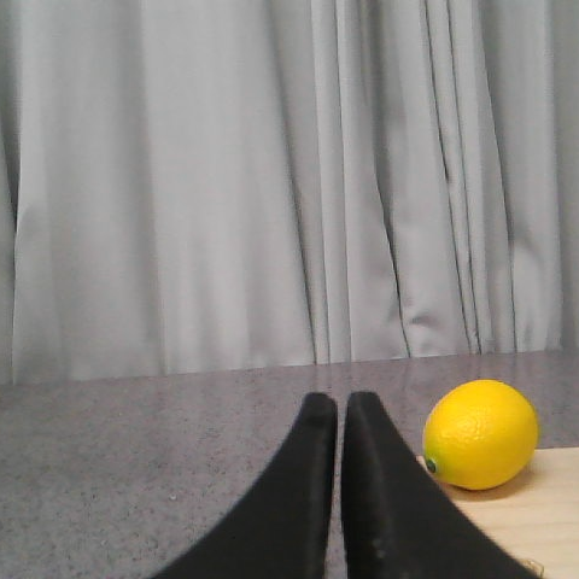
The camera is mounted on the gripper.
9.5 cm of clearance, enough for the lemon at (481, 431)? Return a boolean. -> true
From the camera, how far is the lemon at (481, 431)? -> 38.2 cm
